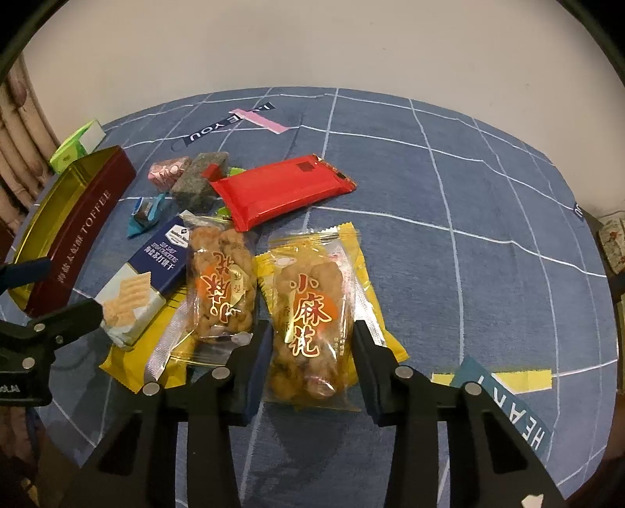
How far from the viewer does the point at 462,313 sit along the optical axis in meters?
0.146

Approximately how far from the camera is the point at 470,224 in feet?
0.605

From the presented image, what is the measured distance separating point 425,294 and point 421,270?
0.019 m

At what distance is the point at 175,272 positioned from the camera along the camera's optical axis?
139 millimetres

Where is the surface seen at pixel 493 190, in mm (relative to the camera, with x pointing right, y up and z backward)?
(210, 87, -209)

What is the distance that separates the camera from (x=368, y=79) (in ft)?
1.014

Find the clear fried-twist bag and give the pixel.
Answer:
[309,313]

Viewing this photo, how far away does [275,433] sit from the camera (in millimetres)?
114

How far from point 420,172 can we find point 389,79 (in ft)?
0.758

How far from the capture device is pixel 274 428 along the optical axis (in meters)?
0.116

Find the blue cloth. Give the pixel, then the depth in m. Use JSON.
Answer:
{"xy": [469, 235], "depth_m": 0.179}

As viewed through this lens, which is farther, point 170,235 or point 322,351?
point 170,235

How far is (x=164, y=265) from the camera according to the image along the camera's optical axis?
0.466 feet

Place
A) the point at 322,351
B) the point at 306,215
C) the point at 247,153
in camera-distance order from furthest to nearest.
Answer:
the point at 247,153
the point at 306,215
the point at 322,351

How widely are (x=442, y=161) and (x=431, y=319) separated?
190mm

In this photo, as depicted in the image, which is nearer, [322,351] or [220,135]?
[322,351]

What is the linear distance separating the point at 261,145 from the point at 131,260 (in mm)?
181

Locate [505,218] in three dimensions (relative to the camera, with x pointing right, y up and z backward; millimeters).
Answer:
(205, 50, -189)

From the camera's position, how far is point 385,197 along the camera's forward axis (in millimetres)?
199
